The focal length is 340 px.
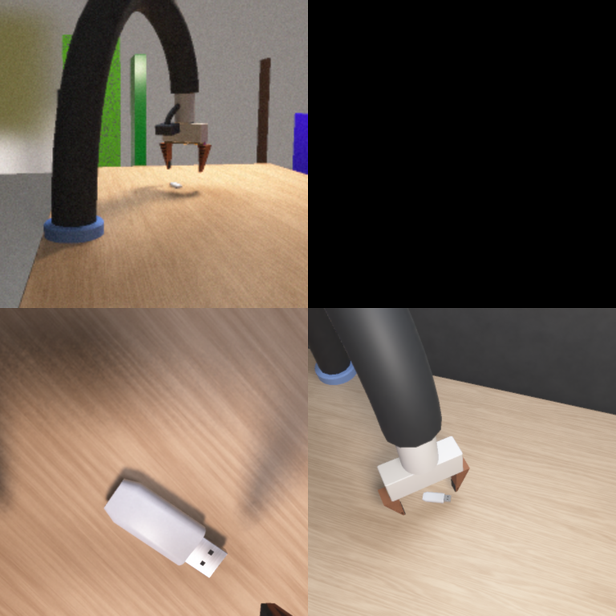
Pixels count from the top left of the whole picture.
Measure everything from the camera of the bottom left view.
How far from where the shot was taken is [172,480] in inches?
5.16

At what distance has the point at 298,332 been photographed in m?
0.123

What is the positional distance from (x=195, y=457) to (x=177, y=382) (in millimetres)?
29

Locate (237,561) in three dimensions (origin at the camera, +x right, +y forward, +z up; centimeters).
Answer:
(3.3, 13.6, -4.0)

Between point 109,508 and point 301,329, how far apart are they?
0.095 meters

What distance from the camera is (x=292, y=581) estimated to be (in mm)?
137

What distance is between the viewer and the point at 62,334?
0.405 ft

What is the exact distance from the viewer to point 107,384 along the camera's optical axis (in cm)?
12.6

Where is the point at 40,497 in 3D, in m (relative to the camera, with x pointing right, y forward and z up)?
(-0.044, 0.132, -0.014)

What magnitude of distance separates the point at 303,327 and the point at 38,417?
0.336 feet

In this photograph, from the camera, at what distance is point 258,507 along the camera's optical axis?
0.435ft

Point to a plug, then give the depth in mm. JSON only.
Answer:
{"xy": [163, 526], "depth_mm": 125}

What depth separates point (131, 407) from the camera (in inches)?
5.00

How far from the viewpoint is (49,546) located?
135 mm

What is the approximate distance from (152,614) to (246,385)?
0.098m
